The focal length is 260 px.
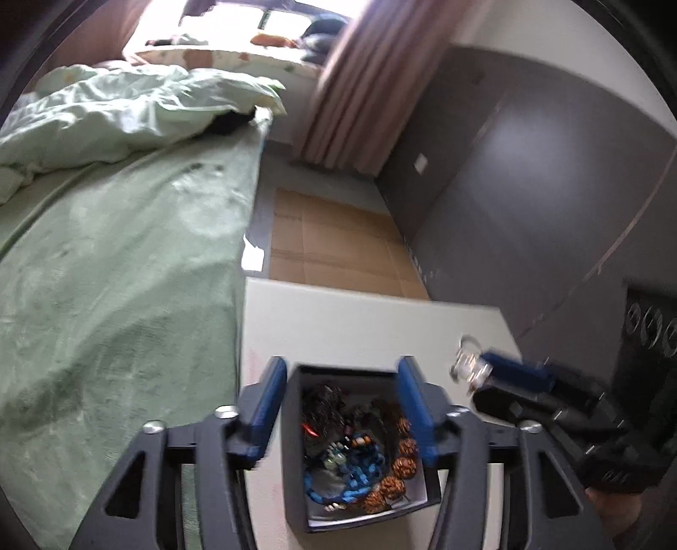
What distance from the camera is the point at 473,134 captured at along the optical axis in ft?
2.941

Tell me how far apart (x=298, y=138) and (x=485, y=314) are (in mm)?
1432

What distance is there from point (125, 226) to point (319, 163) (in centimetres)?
144.2

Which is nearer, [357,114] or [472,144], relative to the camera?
[472,144]

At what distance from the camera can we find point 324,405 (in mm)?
191

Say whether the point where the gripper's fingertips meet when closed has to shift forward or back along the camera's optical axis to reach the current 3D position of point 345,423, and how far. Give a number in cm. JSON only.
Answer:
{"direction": "forward", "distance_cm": 5.0}

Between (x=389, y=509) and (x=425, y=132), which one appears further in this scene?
(x=425, y=132)

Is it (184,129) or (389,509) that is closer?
(389,509)

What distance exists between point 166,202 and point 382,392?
0.368 meters

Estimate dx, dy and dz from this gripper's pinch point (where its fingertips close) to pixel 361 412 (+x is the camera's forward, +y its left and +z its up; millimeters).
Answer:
(61, -17, -59)

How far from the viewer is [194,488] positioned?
128 mm

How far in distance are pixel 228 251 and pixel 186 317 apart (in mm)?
109

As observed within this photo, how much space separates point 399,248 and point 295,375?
121.2 cm

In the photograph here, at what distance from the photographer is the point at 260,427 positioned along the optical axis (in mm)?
75

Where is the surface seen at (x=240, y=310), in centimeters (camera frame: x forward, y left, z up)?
(25.9, 10.4, -1.7)

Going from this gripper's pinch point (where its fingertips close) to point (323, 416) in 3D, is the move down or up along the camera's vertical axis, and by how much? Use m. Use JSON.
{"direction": "down", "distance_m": 0.059}

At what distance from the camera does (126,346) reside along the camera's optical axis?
169mm

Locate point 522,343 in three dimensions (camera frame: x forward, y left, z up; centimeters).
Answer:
(67.3, -58.0, -15.6)

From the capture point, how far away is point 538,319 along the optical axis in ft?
2.074

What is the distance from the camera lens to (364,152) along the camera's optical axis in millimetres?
1491

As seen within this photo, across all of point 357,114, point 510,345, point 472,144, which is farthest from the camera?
point 357,114

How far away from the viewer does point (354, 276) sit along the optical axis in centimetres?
103.2

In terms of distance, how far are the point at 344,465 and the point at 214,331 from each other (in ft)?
0.542

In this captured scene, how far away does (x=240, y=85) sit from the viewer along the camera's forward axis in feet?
1.524

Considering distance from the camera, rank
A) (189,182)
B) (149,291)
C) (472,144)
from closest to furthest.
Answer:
(149,291)
(189,182)
(472,144)

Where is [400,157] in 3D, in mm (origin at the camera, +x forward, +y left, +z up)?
(1429, -371, 850)

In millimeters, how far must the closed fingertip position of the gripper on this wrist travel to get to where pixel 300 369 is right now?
54
